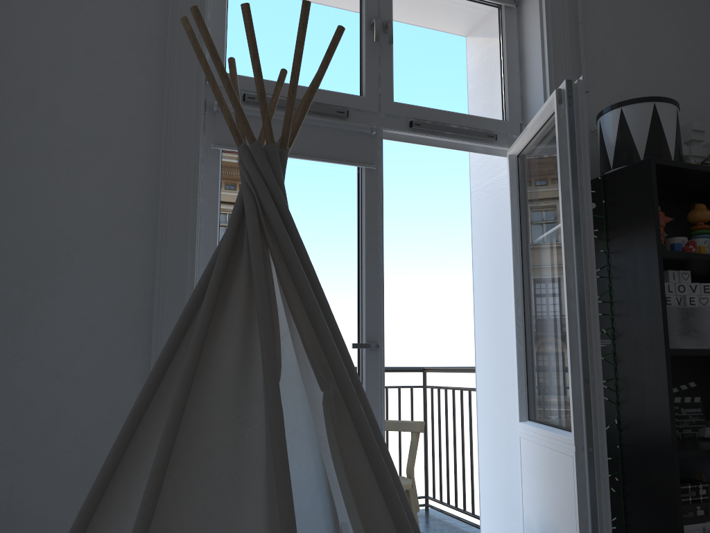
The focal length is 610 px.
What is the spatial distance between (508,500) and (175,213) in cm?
166

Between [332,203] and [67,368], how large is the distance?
3.18 ft

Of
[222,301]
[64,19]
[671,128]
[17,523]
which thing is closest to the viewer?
[222,301]

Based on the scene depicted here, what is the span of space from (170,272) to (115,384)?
13.2 inches

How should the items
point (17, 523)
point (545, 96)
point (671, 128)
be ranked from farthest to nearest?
point (545, 96)
point (671, 128)
point (17, 523)

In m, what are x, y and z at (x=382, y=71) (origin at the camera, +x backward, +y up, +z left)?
(-2.24, 0.73, -0.10)

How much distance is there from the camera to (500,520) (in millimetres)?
2434

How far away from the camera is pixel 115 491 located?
104cm

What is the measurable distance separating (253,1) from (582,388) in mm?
1638

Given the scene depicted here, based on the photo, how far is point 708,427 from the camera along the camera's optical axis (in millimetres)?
2069

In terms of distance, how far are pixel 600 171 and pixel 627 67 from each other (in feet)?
2.08

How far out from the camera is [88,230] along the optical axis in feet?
5.52

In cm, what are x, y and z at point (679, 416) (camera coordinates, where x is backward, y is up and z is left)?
(-217, -51, -115)

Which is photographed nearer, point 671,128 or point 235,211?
point 235,211

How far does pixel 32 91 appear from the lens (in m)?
1.68

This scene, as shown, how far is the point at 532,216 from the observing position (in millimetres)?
2173

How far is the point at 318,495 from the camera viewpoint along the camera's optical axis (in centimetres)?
133

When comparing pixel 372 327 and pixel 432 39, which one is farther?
pixel 432 39

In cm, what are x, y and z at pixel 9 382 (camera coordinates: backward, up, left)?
(-156, -28, 88)

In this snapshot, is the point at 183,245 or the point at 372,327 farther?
the point at 372,327

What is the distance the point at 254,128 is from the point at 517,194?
3.32ft

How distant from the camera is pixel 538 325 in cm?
210

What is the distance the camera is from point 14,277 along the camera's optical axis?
5.25ft
